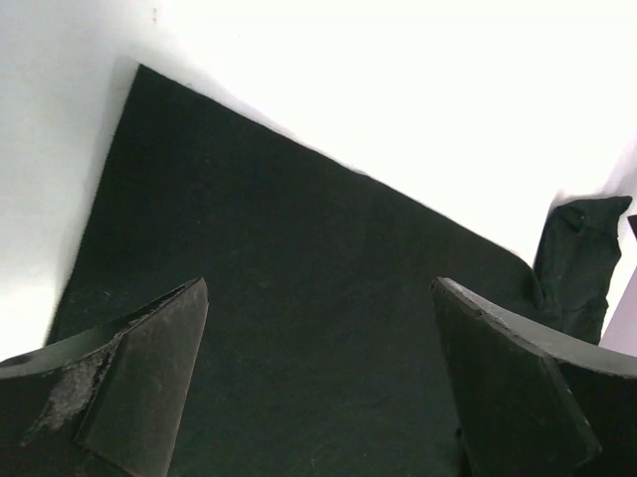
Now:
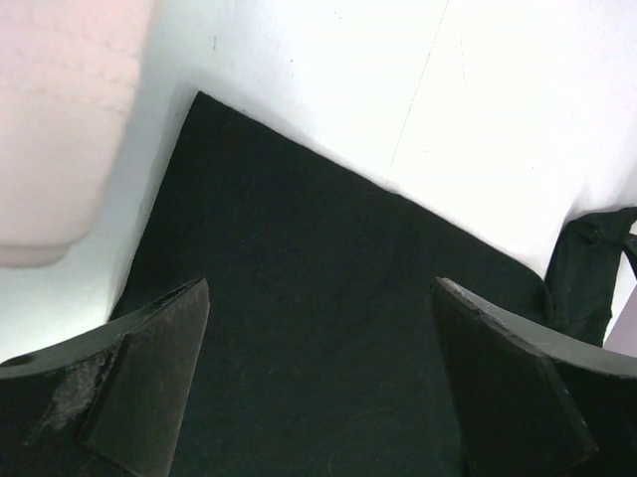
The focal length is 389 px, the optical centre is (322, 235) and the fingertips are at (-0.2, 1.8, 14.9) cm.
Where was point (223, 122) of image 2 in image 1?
[169, 96]
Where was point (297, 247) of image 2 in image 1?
[259, 229]
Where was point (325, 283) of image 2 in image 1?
[294, 267]
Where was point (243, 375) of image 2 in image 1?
[209, 363]
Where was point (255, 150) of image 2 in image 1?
[205, 126]
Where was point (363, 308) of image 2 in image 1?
[337, 294]
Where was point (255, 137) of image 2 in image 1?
[205, 112]
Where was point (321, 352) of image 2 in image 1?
[295, 340]
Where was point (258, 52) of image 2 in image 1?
[202, 25]
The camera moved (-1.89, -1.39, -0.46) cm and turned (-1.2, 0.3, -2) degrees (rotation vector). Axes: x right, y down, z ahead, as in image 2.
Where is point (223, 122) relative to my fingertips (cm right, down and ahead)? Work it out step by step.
Match in image 1: (169, 96)
Lens distortion: small
Corrected for the turn = (169, 96) rotated by (1.2, -0.3, 2) degrees = (171, 81)
Disparity in x = 171 - 223 = -52 px
Pixels from centre = 171 - 322 = -151 px
Depth = (focal length * move right - pixels from centre * move ahead) / disparity = (389 * (-1.89) - (-151) * (-0.46)) / (-52) = (-735.21 - 69.46) / (-52) = -804.67 / (-52) = 15.5 cm
Right of the camera = (x - centre x) * depth / focal length = (223 - 322) * 15.5 / 389 = -3.9 cm
Down from the camera = (y - centre y) * depth / focal length = (122 - 235) * 15.5 / 389 = -4.5 cm
From the fingertips = (right, down, depth) - fingertips = (-3.9, -4.5, 15.5) - (-0.2, 1.8, 14.9) = (-3.7, -6.3, 0.6) cm
Between the fingers? no
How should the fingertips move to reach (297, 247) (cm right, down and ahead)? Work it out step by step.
Match in image 1: (259, 229)
Lens distortion: small
Corrected for the turn = (259, 229) rotated by (1.2, -0.3, 2) degrees = (257, 219)
Disparity in x = 257 - 297 = -40 px
Pixels from centre = 257 - 322 = -65 px
Depth = (focal length * move right - pixels from centre * move ahead) / disparity = (389 * (-1.89) - (-65) * (-0.46)) / (-40) = (-735.21 - 29.9) / (-40) = -765.11 / (-40) = 19.1 cm
Right of the camera = (x - centre x) * depth / focal length = (297 - 322) * 19.1 / 389 = -1.2 cm
Down from the camera = (y - centre y) * depth / focal length = (247 - 235) * 19.1 / 389 = 0.6 cm
From the fingertips = (right, down, depth) - fingertips = (-1.2, 0.6, 19.1) - (-0.2, 1.8, 14.9) = (-1.0, -1.2, 4.2) cm
Between the fingers? no
